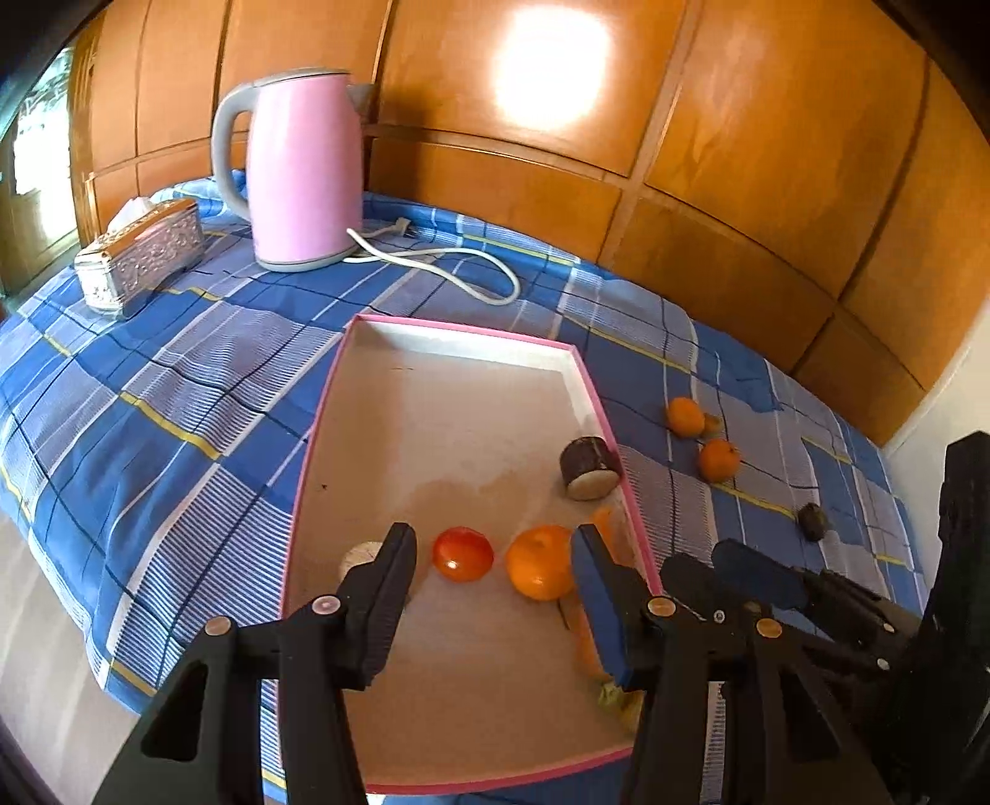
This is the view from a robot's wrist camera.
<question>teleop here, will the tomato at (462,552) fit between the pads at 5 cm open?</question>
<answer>Yes</answer>
